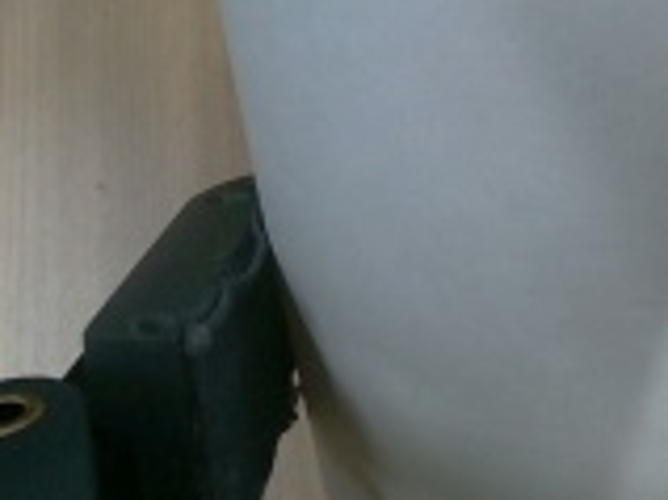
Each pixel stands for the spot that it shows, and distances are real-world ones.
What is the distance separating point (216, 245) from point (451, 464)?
27 mm

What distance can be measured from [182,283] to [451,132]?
29mm

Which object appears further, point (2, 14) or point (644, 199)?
point (2, 14)

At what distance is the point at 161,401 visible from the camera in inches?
2.79

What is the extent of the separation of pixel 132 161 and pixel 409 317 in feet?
0.410

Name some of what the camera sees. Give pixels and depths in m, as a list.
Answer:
- creased cup wall (577, 107): 0.054 m

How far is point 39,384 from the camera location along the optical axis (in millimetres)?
73

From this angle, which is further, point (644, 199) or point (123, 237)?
point (123, 237)

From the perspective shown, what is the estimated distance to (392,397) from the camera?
7.5 cm

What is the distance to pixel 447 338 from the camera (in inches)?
2.67

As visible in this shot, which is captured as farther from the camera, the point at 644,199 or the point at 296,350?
the point at 296,350

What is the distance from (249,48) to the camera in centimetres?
6.7

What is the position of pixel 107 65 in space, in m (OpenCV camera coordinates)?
(-0.045, -0.038, 0.194)

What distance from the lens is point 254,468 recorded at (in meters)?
0.082

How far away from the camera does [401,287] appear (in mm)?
67

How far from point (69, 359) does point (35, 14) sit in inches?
3.13

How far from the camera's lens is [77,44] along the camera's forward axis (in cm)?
19.8

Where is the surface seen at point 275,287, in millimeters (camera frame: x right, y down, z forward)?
(-5, 3, 84)
